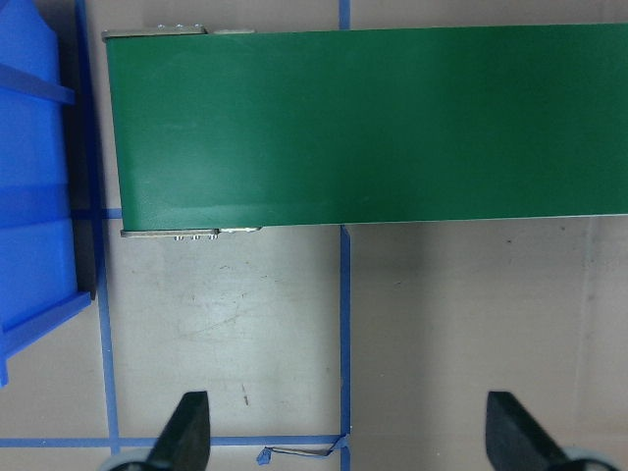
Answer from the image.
pixel (422, 131) distance from lens ... 14 inches
farther item, pixel (553, 422) vs pixel (197, 130) ... pixel (553, 422)
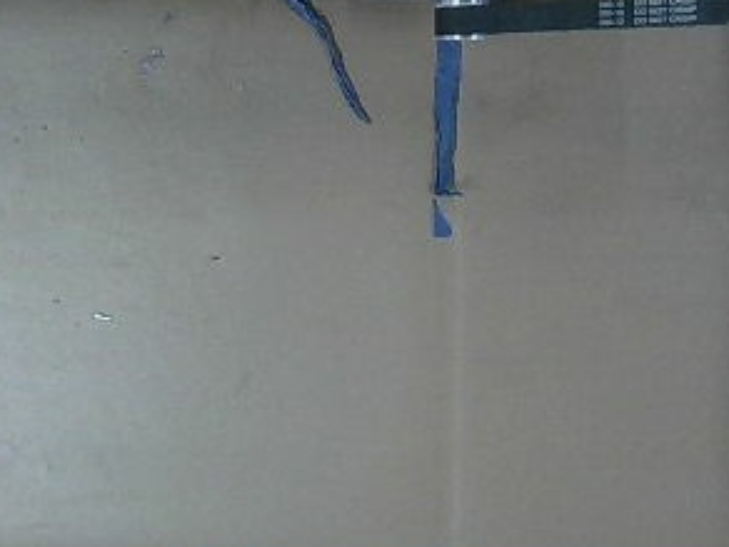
pixel (515, 41) distance from lens ... 18 inches
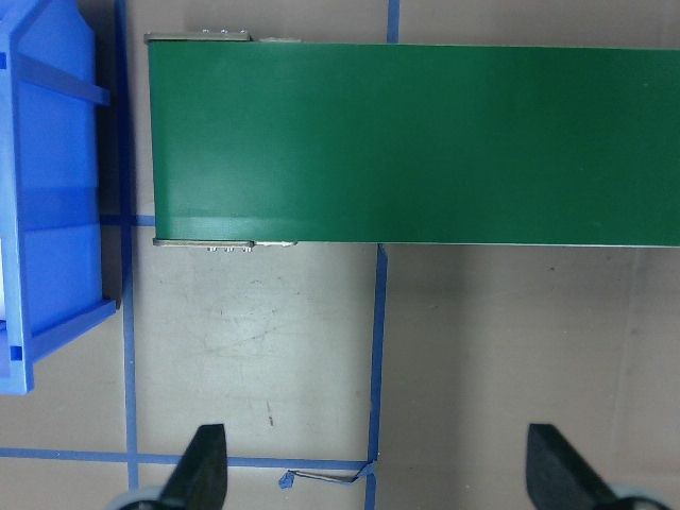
pixel (222, 101) distance from lens ... 15 inches
